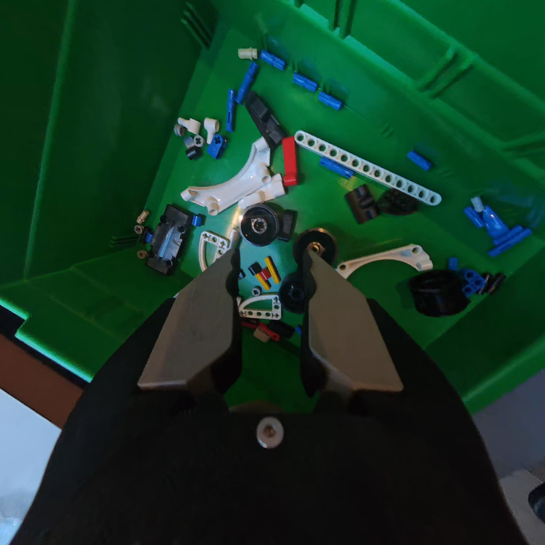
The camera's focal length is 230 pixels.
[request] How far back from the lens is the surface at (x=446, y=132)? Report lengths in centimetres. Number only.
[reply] 11.4
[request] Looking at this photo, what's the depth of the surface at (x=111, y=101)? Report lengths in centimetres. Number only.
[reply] 12.3
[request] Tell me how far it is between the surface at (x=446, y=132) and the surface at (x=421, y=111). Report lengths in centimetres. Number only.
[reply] 1.7
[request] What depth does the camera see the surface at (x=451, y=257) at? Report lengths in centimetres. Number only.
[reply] 16.4
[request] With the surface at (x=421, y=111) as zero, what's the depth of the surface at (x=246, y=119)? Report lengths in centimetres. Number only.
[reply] 4.9
